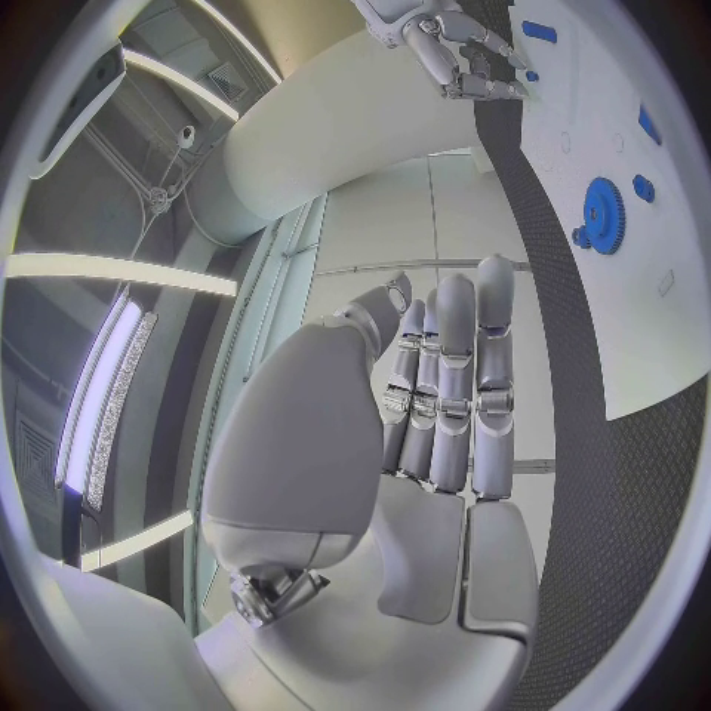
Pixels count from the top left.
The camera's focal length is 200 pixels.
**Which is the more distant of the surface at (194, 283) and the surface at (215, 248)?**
the surface at (215, 248)

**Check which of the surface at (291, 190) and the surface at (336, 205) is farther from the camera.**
the surface at (336, 205)

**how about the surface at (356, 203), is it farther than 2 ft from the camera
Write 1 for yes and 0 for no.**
1

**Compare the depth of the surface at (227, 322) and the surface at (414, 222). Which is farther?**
the surface at (227, 322)

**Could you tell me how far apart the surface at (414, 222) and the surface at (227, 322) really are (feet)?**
5.3 ft

